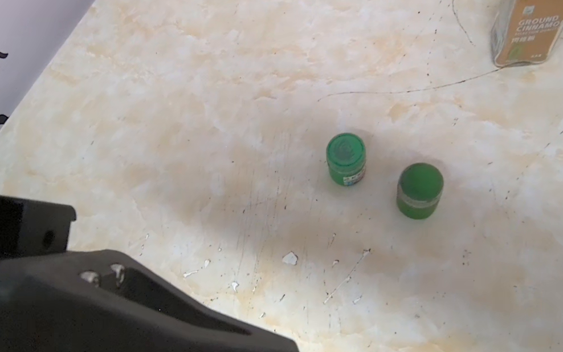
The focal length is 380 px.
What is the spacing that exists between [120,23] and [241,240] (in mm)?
363

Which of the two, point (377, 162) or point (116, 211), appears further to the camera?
point (116, 211)

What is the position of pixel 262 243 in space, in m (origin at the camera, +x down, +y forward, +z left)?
(0.060, 0.354, 0.019)

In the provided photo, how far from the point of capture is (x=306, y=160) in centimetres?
38.3

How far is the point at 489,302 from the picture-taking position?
292 millimetres

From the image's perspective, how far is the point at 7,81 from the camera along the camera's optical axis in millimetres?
561

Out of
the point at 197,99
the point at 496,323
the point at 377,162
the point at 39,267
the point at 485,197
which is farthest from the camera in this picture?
the point at 197,99

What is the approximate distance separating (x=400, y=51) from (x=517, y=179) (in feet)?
0.541

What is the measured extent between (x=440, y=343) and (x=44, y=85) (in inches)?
22.00

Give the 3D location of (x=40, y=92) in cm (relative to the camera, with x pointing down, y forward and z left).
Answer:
(-10.4, 52.2, 33.4)

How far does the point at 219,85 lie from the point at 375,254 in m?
0.253

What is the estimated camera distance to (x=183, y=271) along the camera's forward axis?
1.176 ft

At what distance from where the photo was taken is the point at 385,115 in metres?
0.386

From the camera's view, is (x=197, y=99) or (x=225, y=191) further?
(x=197, y=99)

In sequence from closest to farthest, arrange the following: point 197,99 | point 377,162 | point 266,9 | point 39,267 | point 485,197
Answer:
1. point 39,267
2. point 485,197
3. point 377,162
4. point 197,99
5. point 266,9

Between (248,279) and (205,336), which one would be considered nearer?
(205,336)

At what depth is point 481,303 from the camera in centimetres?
29.3

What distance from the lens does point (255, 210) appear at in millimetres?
371

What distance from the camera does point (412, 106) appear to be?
1.258ft

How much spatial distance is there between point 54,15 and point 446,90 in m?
0.572

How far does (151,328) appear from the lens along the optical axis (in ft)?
0.298

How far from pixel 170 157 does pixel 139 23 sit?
0.217 meters

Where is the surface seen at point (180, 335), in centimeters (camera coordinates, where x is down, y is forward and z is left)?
(3.8, 9.4, 2.6)
